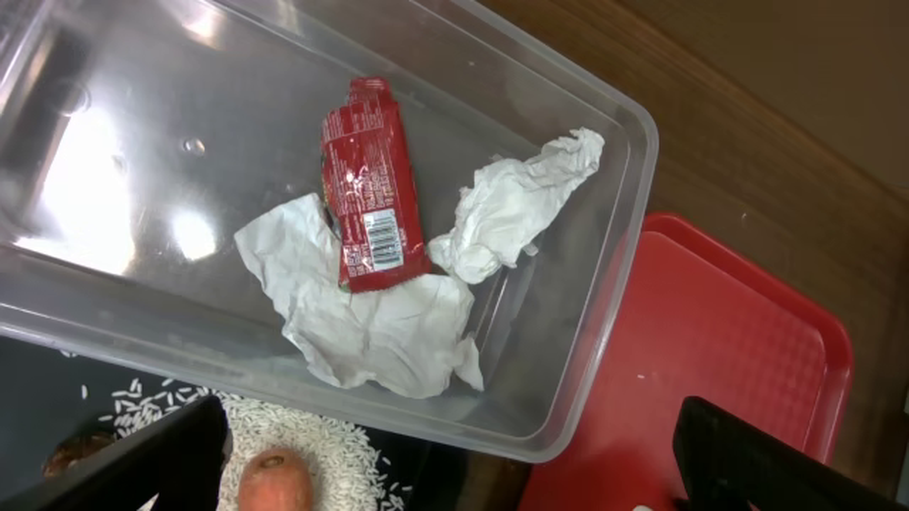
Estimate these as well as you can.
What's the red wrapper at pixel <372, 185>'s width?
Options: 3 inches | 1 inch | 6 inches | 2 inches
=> 2 inches
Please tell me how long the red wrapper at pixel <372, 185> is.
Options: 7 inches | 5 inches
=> 5 inches
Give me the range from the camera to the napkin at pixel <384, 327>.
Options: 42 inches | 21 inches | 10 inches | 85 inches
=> 10 inches
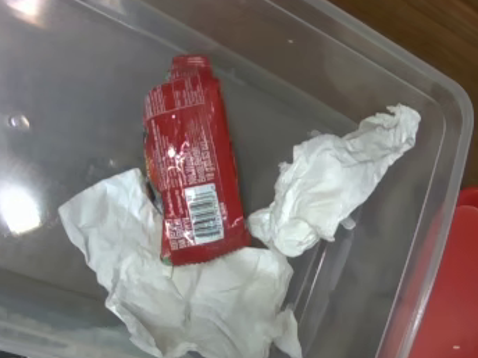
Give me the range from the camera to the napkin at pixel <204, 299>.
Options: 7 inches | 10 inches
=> 10 inches
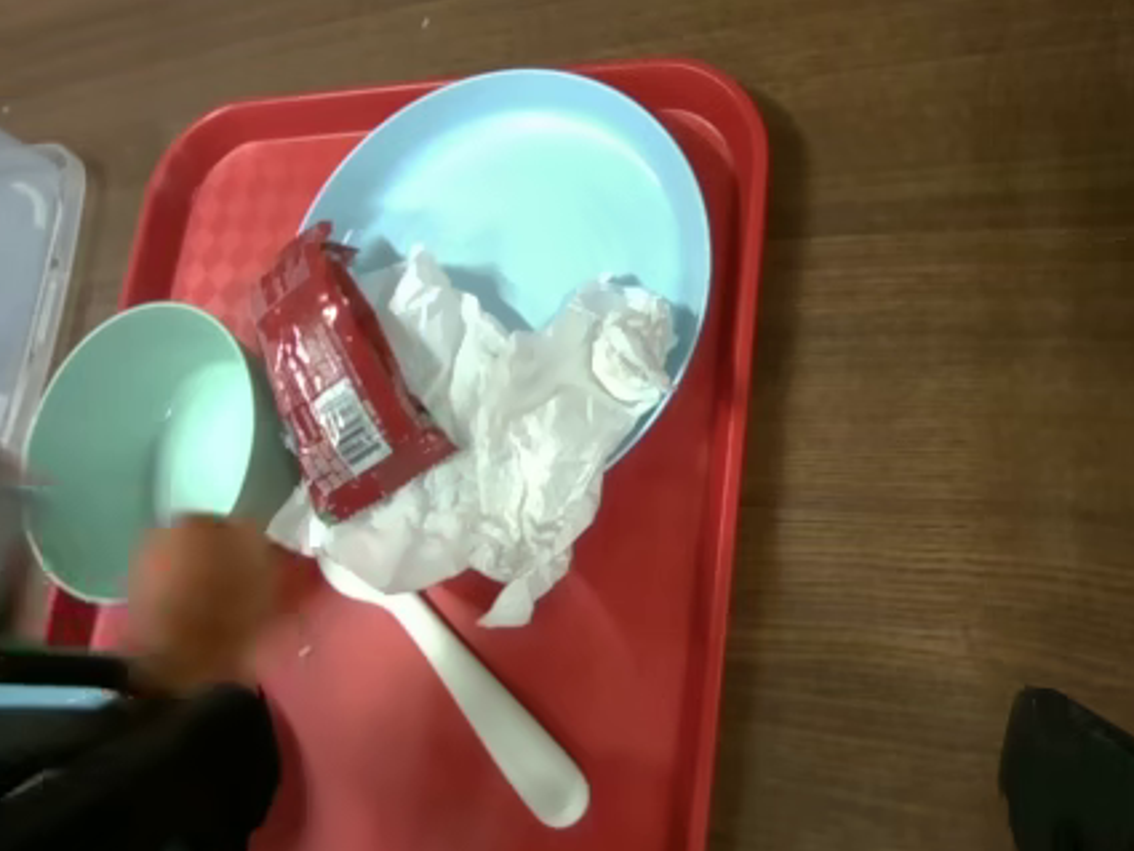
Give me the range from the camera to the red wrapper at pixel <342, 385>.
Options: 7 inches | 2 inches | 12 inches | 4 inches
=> 12 inches
